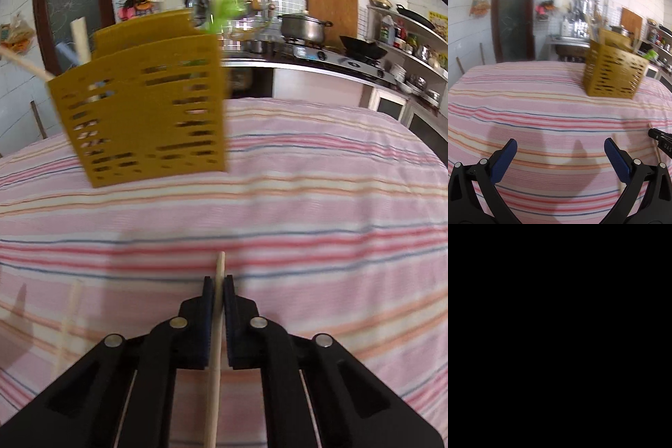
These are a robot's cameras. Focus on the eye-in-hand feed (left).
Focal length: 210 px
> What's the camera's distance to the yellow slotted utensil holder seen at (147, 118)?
It's roughly 154 mm from the lens.
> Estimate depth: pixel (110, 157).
About 179 mm from the camera.
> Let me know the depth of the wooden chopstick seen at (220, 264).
135 mm.
